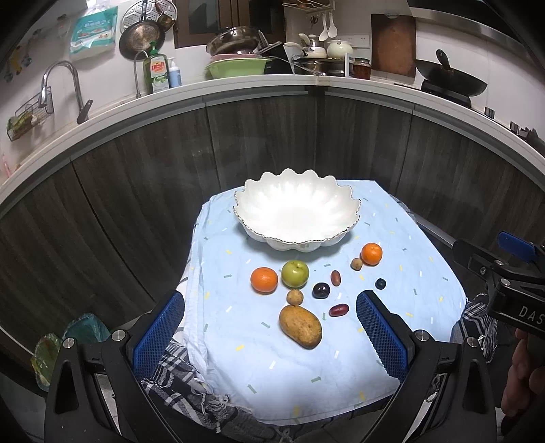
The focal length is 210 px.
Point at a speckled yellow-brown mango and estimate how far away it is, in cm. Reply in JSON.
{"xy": [300, 326], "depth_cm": 27.0}
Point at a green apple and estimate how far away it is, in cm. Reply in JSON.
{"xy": [295, 273], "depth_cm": 33.7}
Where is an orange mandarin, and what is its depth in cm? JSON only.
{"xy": [263, 279], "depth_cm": 33.5}
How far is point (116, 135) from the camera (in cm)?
37.0
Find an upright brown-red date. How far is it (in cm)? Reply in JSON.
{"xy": [335, 277], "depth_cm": 35.6}
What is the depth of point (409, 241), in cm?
41.7
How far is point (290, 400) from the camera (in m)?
0.213
